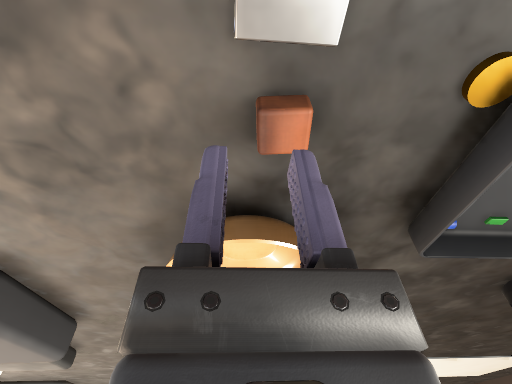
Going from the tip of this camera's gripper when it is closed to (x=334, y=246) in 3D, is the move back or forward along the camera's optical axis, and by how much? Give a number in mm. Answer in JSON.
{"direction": "back", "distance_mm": 41}

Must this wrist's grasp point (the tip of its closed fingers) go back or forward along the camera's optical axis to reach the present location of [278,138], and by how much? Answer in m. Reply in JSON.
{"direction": "forward", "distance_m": 0.020}

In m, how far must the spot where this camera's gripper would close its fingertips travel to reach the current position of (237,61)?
0.053

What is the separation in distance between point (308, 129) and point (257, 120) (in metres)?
0.028

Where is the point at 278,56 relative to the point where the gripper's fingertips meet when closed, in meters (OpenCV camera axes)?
(0.010, -0.053, 0.005)

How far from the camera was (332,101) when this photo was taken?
15.4 centimetres

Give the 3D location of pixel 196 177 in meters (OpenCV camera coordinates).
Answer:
(-0.043, -0.011, 0.194)

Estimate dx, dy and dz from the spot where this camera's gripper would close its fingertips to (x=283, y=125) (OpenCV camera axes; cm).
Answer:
(1.3, -2.1, 1.4)

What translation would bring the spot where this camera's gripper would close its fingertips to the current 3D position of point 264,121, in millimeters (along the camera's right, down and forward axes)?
(3, -22, 12)

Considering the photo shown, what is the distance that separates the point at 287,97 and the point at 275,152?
0.031 m

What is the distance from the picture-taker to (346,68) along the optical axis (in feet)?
0.461

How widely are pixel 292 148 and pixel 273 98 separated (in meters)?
0.030

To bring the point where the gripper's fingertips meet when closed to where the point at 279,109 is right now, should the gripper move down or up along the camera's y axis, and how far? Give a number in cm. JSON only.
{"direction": "up", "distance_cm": 2.8}

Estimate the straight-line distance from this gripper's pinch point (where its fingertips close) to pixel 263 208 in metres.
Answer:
0.097

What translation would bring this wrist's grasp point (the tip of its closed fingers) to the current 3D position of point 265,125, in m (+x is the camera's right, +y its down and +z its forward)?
(0.004, -0.021, 0.014)

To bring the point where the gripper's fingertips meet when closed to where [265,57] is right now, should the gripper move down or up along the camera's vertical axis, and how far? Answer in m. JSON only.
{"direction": "up", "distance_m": 0.053}

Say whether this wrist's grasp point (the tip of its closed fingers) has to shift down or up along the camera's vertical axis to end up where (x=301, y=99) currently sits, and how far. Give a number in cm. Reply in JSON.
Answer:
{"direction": "up", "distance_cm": 3.5}

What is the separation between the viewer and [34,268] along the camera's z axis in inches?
11.15

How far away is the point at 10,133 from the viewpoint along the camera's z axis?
0.163m

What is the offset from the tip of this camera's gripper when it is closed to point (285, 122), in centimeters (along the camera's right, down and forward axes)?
(1.4, -2.2, 1.3)
